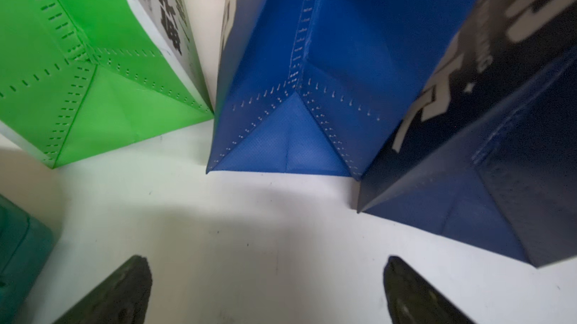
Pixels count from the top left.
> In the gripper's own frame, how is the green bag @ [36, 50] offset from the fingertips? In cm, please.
10.4cm to the left / 7.1cm up / 5.0cm forward
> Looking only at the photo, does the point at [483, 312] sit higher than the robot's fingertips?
no
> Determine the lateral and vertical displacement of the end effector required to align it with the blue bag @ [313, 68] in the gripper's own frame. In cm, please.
2.4cm to the right / 6.1cm up
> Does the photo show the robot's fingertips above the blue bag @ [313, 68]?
no
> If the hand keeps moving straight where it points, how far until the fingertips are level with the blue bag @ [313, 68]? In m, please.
0.058m
